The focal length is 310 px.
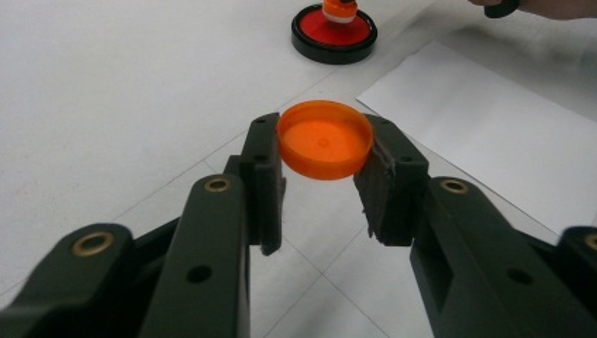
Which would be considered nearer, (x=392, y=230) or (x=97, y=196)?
(x=392, y=230)

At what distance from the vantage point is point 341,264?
5.75 inches

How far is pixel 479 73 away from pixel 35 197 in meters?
0.302

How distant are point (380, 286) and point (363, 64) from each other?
0.167 metres

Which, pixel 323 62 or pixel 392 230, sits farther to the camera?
pixel 323 62

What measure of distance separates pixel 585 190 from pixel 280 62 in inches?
8.33

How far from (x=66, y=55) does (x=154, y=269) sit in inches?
9.32

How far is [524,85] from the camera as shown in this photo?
233 millimetres

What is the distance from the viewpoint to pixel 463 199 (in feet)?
0.239

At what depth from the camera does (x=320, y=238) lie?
0.502ft

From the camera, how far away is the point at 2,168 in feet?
0.543

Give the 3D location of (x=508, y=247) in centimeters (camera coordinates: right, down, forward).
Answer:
(4.1, 1.5, 5.9)

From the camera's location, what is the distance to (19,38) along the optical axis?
23.2cm

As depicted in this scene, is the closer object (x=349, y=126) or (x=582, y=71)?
(x=349, y=126)

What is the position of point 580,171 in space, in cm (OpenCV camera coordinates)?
(17.4, 0.1, 18.7)

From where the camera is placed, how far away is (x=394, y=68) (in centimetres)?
23.6

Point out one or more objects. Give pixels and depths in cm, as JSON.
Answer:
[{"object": "round orange cap", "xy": [324, 138], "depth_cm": 10.4}, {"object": "disc", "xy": [334, 34], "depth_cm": 23.8}]

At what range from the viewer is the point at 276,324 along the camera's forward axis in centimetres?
12.9
